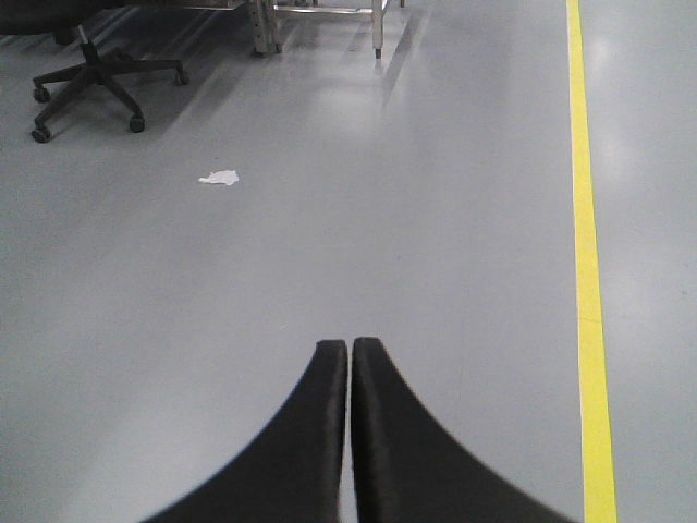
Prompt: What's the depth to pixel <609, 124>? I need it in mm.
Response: Roughly 1899 mm

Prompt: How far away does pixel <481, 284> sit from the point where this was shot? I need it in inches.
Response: Roughly 55.6 in

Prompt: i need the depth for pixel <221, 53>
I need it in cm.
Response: Roughly 251.3 cm

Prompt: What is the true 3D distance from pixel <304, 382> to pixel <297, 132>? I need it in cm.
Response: Roughly 196.1 cm

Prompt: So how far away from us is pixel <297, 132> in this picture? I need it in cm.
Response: Roughly 199.8 cm

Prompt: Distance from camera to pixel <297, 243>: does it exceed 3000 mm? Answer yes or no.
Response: No

